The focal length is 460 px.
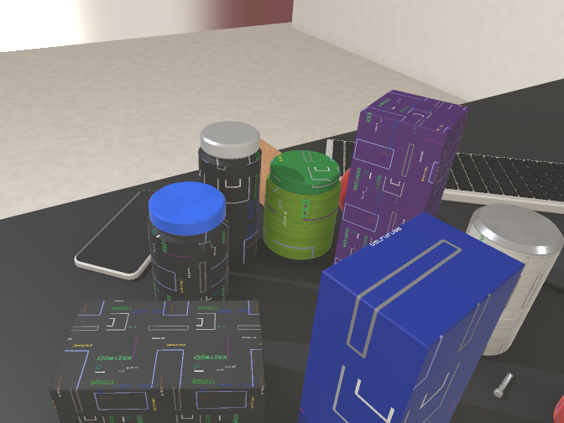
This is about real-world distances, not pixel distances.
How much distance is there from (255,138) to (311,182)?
0.07 m

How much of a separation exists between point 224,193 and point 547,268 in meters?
0.27

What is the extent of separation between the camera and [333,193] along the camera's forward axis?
471 mm

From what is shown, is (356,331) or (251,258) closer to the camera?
(356,331)

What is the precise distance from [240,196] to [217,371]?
0.598 feet

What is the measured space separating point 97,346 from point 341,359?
0.543 ft

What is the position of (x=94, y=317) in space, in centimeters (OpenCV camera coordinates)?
(-13.6, 7.7, 32.3)

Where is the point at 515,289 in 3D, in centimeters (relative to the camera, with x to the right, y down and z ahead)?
(18.1, 6.1, 37.1)

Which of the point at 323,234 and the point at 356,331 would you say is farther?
the point at 323,234

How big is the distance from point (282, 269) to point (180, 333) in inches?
7.47

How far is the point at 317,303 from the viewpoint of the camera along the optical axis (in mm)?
250

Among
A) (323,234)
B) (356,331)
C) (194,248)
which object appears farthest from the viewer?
(323,234)

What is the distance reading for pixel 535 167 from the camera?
69.9 centimetres

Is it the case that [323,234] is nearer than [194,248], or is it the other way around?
[194,248]

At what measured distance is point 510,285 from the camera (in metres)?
0.26

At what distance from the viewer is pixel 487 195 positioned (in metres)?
0.63

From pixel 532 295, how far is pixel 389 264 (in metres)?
0.20

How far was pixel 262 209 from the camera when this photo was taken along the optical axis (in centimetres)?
58.6

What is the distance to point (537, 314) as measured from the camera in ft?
1.54

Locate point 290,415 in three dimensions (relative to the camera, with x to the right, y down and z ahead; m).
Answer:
(0.006, 0.156, 0.353)

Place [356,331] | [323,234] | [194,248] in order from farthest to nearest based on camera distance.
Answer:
[323,234] > [194,248] > [356,331]

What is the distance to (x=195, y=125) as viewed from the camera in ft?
9.38

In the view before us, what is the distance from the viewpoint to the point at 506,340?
40.6 cm
